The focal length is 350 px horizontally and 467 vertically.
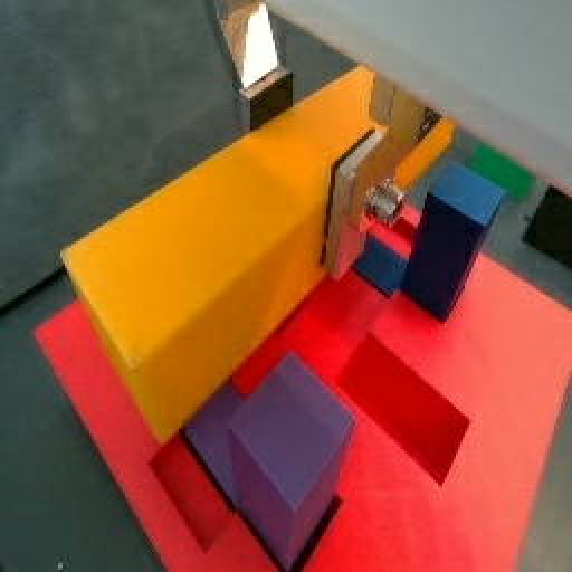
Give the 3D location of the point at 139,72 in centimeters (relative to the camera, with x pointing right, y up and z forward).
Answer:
(-13.3, 15.4, 33.0)

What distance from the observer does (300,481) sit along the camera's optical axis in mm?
103

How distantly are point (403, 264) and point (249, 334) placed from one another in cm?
16.2

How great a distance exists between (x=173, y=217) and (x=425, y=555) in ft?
0.457

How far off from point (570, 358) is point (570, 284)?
141mm

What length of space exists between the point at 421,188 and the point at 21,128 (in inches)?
14.48

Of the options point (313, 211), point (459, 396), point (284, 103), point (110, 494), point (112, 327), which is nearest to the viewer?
point (112, 327)

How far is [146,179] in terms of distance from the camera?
1.088 feet

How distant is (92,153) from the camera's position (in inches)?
12.04

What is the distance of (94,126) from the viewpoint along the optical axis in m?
0.307

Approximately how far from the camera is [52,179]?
288mm

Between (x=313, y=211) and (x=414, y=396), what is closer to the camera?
(x=313, y=211)

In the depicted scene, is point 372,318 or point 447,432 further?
point 372,318

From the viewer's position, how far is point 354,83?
151 millimetres

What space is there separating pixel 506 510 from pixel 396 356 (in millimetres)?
70

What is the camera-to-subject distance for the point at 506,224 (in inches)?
13.42

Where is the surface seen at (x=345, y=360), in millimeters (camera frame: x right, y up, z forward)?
(38, -31, 202)

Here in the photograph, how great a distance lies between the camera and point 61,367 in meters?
0.183

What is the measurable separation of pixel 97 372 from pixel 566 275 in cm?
37.2

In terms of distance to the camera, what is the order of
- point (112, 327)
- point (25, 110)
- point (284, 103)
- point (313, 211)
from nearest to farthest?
point (112, 327) → point (313, 211) → point (284, 103) → point (25, 110)

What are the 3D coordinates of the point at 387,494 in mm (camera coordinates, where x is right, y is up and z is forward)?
(48, -69, 154)

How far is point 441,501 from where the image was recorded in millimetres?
153

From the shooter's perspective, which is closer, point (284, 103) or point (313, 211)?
point (313, 211)
